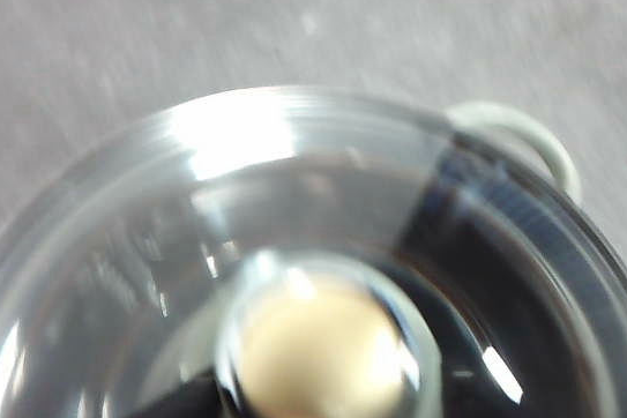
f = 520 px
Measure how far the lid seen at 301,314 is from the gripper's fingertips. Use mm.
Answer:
19
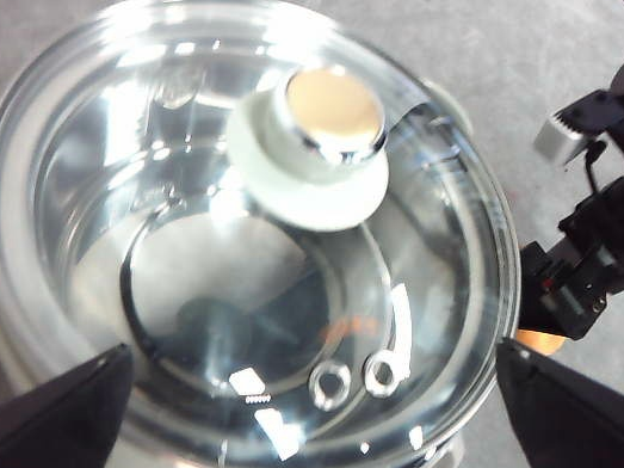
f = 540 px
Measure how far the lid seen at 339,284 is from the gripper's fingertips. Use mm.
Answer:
221
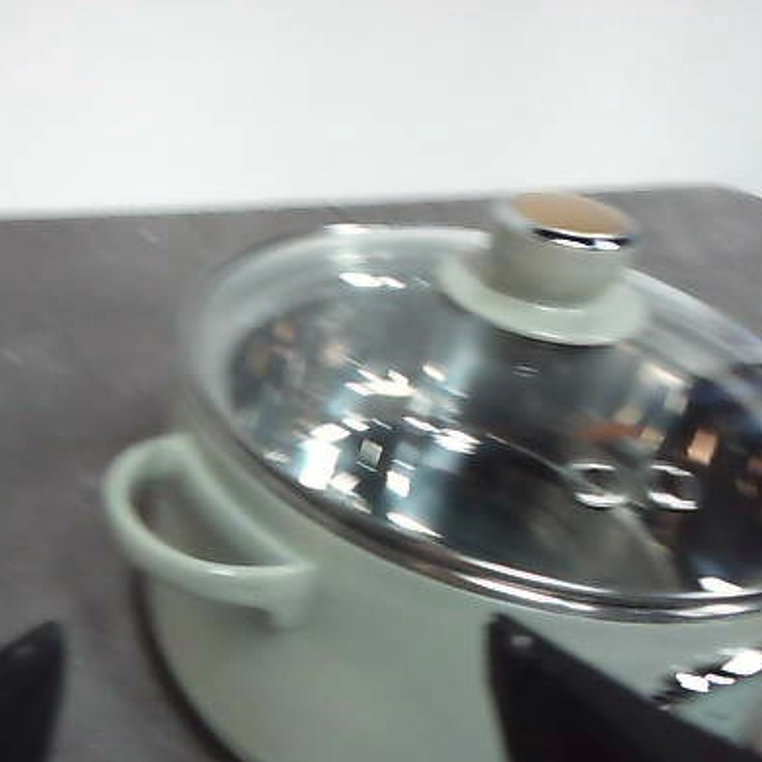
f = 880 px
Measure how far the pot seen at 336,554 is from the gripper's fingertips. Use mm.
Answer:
106
